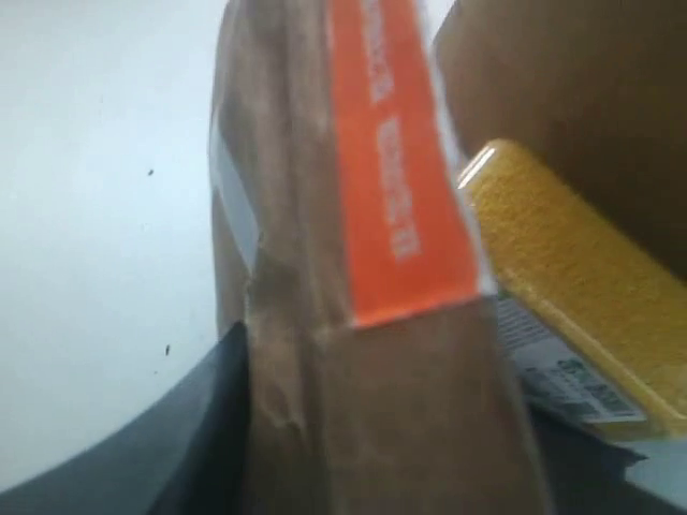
The camera sees the spot at (113, 141) at a depth of 28.5 cm.
Comparing how far the spot at (575, 385) and the spot at (148, 479) are from the camera, the nearer is the spot at (148, 479).
In this image, the depth of the spot at (563, 131) is roughly 24.0 cm.
Judging by eye, the spot at (76, 258) is 26.0 cm from the camera.
The spot at (114, 94) appears at a camera distance of 29.6 cm.
Relative to the camera, the spot at (583, 49) sits at a depth of 21.3 cm.
A string stretched from the spot at (563, 131) to the spot at (583, 49) would measure 3.8 cm.
